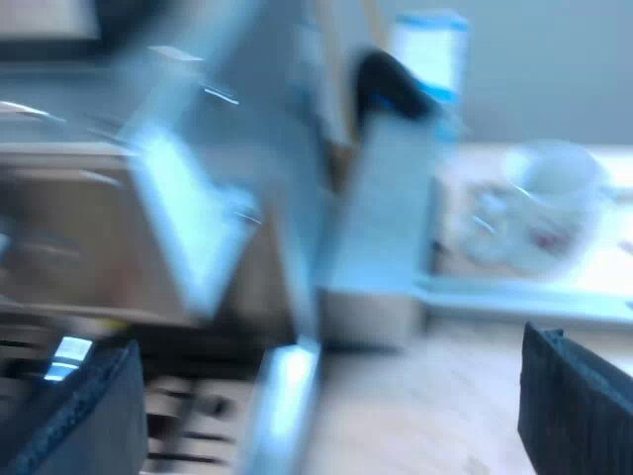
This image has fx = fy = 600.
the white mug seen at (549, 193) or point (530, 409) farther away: white mug seen at (549, 193)
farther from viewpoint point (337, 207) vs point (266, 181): point (337, 207)
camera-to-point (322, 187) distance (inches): 19.6
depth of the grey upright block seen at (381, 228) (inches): 19.8
